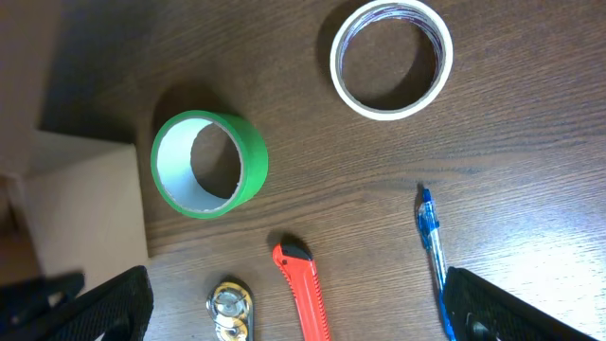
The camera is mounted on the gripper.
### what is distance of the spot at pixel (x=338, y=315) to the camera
Approximately 29.2 cm

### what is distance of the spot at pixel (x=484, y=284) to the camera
Approximately 7.8 cm

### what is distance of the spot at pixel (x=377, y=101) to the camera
Approximately 26.1 cm

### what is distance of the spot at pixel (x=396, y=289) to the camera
Approximately 27.7 cm

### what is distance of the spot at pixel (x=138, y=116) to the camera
Approximately 31.5 cm

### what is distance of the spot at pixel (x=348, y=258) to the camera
Approximately 28.3 cm

